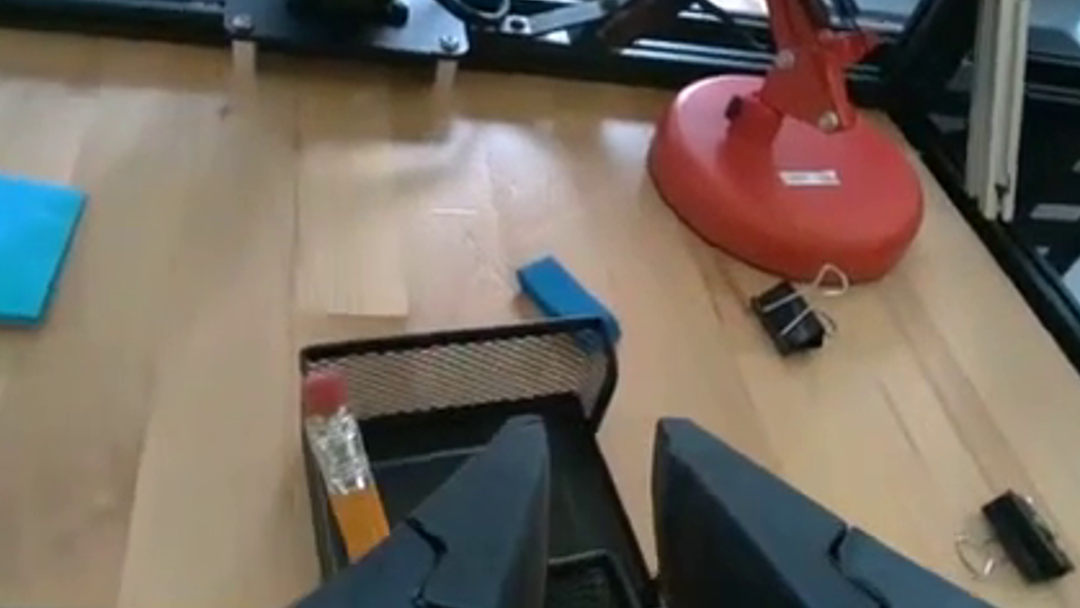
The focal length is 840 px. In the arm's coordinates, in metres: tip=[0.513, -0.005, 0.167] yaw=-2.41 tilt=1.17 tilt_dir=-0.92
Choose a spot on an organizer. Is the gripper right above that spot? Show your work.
Organizer: at (462, 372)
Going straight down, the gripper lands: below the picture
Offset right in the picture ~ -0.006 m
Offset up in the picture ~ 0.128 m
Picture right, in the arm's axes = (cos(yaw), sin(yaw)) = (cos(-2.41), sin(-2.41)) = (-0.744, -0.668)
Picture up, in the arm's axes = (-sin(yaw), cos(yaw)) = (0.668, -0.744)
Move = offset right * picture right + offset up * picture up = -0.006 * (-0.744, -0.668) + 0.128 * (0.668, -0.744) = (0.090, -0.091) m
Goal = tip + move = (0.513, -0.005) + (0.090, -0.091) = (0.603, -0.096) m
Distance to move = sqrt(0.090**2 + (-0.091)**2) = 0.128 m
Lined up (within 0.02 m)? 0.128 >= 0.02, so no
